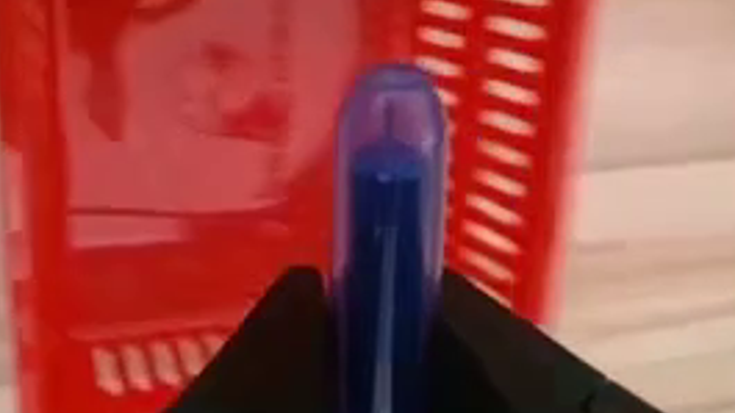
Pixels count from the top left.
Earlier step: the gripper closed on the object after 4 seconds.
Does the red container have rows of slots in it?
Yes, it has rows of slots in it.

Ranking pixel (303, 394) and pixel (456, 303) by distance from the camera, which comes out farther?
pixel (456, 303)

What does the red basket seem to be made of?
Plastic

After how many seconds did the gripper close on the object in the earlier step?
The gripper closed on the object after 4 seconds.

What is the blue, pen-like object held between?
Two dark gripper fingers

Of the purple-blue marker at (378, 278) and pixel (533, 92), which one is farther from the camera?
pixel (533, 92)

